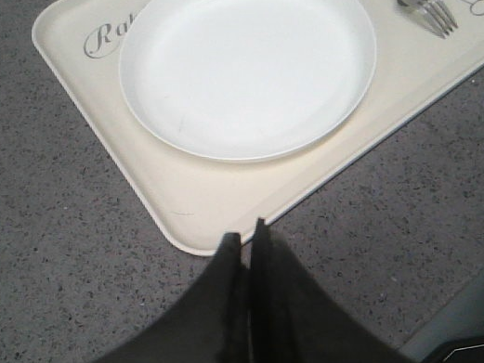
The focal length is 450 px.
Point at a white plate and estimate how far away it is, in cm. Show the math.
Pixel: (248, 59)
Edges: (120, 70), (375, 51)
Size in pixels = √((375 - 120)² + (70 - 51)²) = 256 px
Real size ≈ 18.1 cm
Distance = focal length × real size / size in pixels = 450 × 18.1 / 256 = 31.8 cm
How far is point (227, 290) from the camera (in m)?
0.089
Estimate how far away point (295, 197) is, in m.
0.279
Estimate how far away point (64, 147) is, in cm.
32.5
